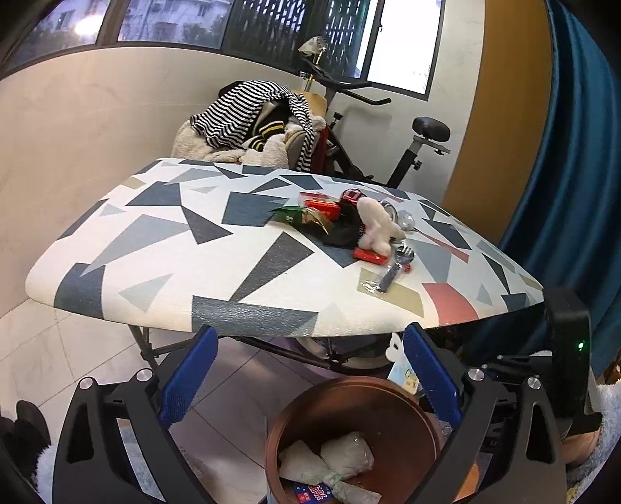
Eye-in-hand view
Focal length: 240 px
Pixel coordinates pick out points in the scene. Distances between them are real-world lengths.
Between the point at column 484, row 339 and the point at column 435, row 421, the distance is 59.6 cm.
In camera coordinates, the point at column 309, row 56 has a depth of 135.5 cm.
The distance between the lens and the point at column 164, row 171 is 48.5 cm.
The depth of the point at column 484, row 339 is 65.7 cm.
